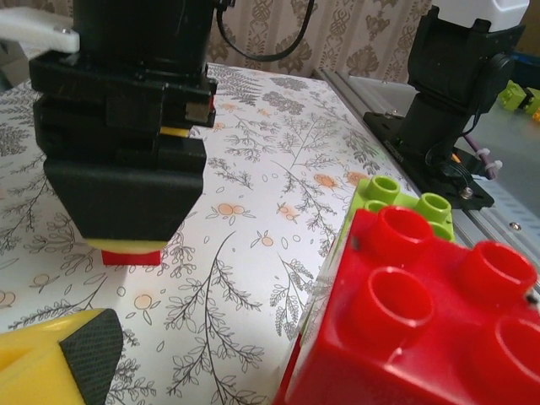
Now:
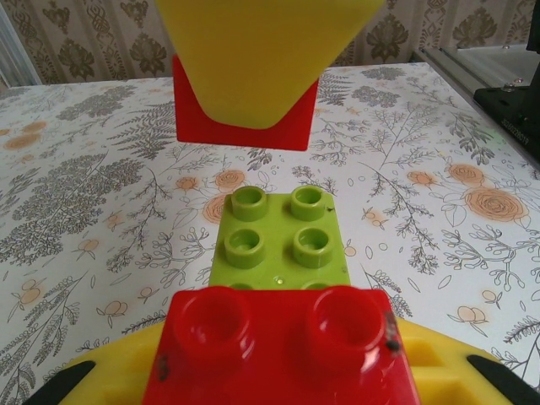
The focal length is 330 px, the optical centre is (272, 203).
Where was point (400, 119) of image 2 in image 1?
[306, 127]
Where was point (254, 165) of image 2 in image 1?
hidden
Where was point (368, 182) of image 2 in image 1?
[280, 180]
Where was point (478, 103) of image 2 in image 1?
[367, 124]
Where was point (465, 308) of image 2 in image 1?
hidden
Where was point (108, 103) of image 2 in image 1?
out of view
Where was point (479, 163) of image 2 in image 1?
[369, 173]
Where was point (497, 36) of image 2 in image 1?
[378, 72]
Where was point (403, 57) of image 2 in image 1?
[305, 73]
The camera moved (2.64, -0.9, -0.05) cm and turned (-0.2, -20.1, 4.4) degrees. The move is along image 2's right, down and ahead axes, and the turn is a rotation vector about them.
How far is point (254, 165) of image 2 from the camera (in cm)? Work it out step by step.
Match in image 1: hidden, so can't triangulate
Depth ≈ 30.9 cm
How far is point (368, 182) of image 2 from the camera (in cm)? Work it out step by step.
Match in image 1: (280, 180)
Lens distortion: small
With the camera's turn undone = (280, 180) rotated by (0.2, 20.1, -4.4) degrees = (400, 172)
Disparity in x = 400 − 368 = 32 px
Pixels from centre = 400 − 272 = 128 px
Depth = (focal length × move right − pixels from centre × move ahead) / disparity = (330 × 2.64 − 128 × (-0.05)) / 32 = (871.2 − (-6.4)) / 32 = 877.6 / 32 = 27.4 cm
